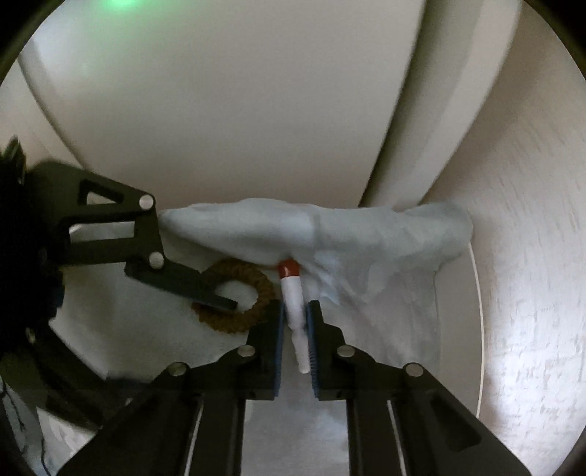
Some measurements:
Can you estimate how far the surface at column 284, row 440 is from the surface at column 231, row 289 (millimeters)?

93mm

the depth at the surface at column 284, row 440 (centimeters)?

8.9cm

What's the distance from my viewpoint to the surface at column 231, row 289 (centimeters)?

12.2cm

